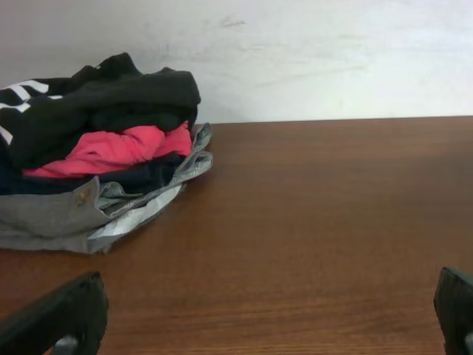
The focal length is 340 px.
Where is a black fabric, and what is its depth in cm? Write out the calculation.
Position in the image: (110, 99)
Endpoints: (1, 132), (193, 79)
Size in the image = √((193 − 1)² + (132 − 79)²) = 199 px
Real size ≈ 21.5 cm
Distance from the camera = focal length × real size ÷ size in the image = 340 × 21.5 ÷ 199 = 36.7 cm
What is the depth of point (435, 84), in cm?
59.8
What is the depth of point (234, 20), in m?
0.539
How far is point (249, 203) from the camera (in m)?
0.413
